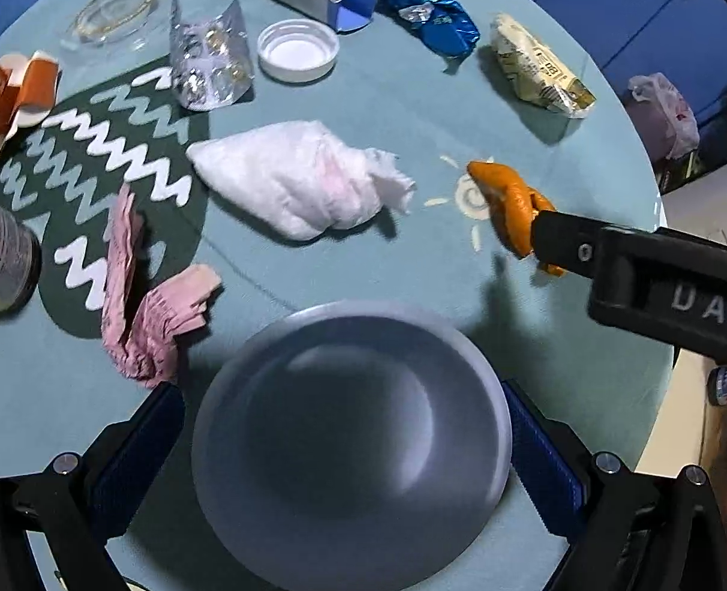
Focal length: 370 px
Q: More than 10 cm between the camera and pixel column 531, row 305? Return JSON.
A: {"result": true}
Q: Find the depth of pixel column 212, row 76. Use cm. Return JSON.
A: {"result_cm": 14.1}
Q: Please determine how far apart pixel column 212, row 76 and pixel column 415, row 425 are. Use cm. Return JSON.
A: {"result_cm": 17.0}
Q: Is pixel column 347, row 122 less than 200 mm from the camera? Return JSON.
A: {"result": true}
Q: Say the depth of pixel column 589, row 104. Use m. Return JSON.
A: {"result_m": 0.156}
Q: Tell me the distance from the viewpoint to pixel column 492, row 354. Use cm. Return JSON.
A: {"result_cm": 14.9}
